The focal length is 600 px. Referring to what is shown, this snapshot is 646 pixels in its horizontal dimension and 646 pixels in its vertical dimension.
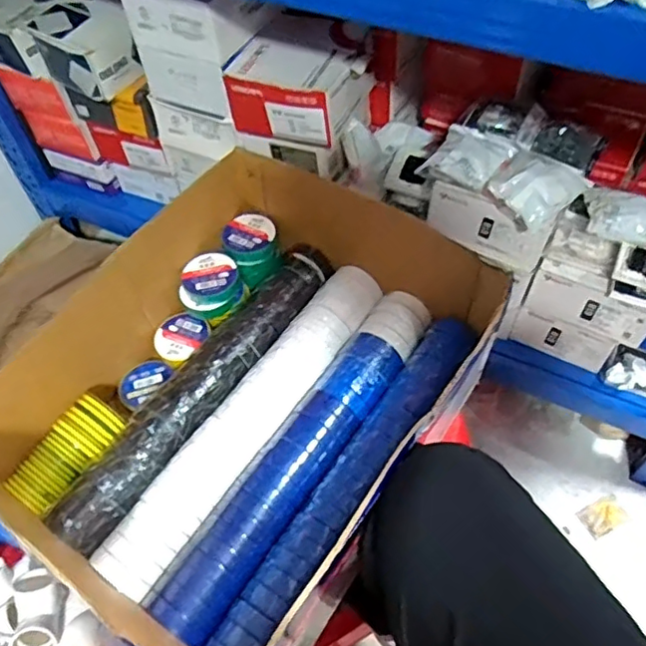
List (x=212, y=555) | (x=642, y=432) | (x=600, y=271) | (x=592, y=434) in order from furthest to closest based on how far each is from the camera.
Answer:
(x=592, y=434) > (x=642, y=432) > (x=600, y=271) > (x=212, y=555)

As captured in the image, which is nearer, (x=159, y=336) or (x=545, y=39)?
(x=545, y=39)

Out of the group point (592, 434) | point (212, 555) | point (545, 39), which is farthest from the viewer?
point (592, 434)

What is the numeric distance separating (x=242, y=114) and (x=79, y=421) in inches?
20.86

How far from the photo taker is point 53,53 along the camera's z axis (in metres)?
0.989

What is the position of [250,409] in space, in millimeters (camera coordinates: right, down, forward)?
(-75, 90, 626)

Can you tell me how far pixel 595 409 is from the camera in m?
1.012

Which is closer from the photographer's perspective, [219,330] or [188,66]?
[219,330]

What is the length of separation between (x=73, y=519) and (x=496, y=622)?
1.298ft

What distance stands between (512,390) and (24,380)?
844 millimetres

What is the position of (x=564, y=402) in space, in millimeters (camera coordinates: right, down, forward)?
(424, 139, 1054)

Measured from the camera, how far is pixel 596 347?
3.132 ft

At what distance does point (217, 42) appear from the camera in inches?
33.71

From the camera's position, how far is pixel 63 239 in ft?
4.251

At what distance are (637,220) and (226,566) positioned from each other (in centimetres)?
71.8

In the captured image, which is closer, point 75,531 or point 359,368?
point 75,531

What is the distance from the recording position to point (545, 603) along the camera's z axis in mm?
387

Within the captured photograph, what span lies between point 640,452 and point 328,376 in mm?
741

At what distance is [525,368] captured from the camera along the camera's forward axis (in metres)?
1.029

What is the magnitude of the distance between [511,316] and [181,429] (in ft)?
2.000

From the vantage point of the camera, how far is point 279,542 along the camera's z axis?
556 mm

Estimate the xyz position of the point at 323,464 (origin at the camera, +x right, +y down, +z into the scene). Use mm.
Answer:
(0, 141, 602)

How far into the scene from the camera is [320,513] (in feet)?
1.839
